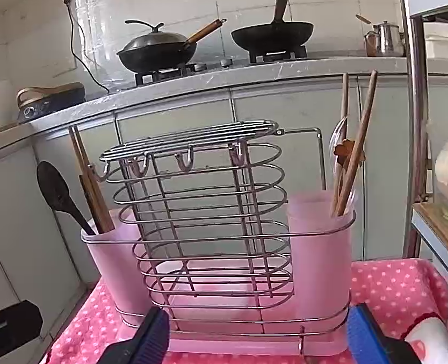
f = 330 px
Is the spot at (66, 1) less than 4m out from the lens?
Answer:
Yep.
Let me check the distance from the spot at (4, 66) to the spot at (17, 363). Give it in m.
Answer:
Approximately 1.600m.
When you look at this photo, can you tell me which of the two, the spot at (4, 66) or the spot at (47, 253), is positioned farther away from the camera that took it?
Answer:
The spot at (4, 66).
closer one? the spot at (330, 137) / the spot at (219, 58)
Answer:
The spot at (330, 137).
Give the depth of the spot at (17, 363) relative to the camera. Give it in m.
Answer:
Approximately 0.827m.
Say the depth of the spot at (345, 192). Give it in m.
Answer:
Approximately 0.238m.
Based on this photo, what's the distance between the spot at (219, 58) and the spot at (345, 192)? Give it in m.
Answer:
Approximately 1.400m.
